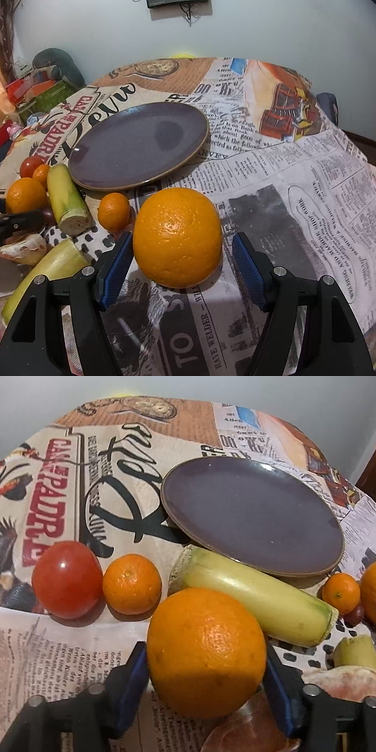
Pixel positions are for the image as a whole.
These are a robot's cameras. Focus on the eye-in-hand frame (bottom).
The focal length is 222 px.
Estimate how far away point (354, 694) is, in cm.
8.2
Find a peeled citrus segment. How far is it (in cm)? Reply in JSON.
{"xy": [354, 687], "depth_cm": 8.6}
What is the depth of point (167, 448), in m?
0.285
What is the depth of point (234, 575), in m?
0.133
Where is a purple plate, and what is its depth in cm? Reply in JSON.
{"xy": [254, 511], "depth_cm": 21.5}
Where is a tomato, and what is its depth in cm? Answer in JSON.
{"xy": [67, 579], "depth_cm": 10.6}
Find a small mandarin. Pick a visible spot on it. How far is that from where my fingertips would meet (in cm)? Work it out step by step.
Where the fingertips would meet: pixel (204, 647), depth ≈ 13.1 cm
Small mandarin: pixel (131, 584), depth ≈ 12.2 cm
Ahead = object depth - fingertip depth = 12.2 - 13.1 = -0.9 cm
Right of the fingertips ≈ -4.1 cm
Down from the fingertips ≈ -3.8 cm
Straight-line distance = √(ahead² + right² + down²) = √((-0.9)² + (-4.1)² + (-3.8)²) = 5.7 cm
